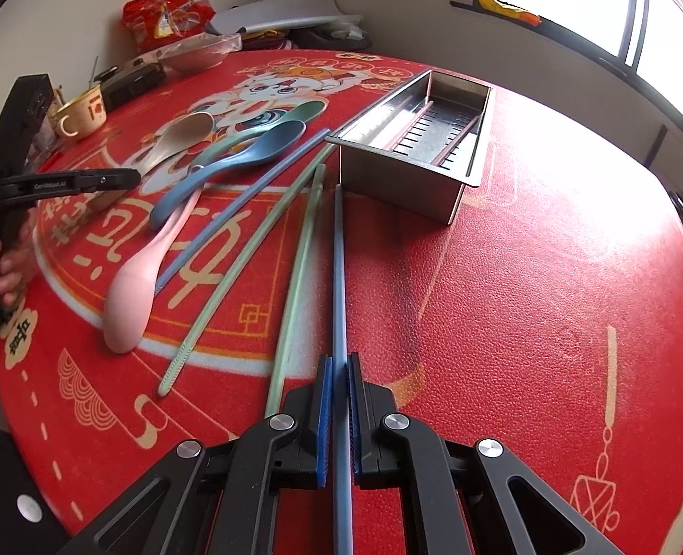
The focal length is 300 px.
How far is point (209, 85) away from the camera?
408 millimetres

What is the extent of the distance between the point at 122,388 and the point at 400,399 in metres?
0.142

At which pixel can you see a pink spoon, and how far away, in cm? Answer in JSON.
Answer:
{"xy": [136, 283], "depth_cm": 13.5}

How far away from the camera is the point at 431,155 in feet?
0.781

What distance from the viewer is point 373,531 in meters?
0.085

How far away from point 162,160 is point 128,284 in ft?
0.590

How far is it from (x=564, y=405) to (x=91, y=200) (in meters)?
0.386

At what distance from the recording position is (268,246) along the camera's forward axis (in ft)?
0.566

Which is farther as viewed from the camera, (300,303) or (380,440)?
(300,303)

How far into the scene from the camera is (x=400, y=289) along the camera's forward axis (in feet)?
0.508

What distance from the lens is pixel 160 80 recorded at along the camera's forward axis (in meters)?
0.490

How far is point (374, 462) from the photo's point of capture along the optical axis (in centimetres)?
6.1

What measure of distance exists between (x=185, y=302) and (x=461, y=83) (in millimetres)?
404

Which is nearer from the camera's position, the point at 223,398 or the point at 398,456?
the point at 398,456

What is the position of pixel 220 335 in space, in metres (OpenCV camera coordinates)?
(-0.061, 0.028, 0.138)

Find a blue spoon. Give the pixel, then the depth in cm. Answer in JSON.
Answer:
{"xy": [246, 158], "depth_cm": 21.3}

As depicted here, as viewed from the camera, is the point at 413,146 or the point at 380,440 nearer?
the point at 380,440

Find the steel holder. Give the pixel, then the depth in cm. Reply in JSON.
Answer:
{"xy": [405, 187], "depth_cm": 17.8}

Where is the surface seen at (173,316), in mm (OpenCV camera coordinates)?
(-92, 20, 143)

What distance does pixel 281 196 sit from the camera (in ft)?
0.658

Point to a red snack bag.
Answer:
(166, 16)
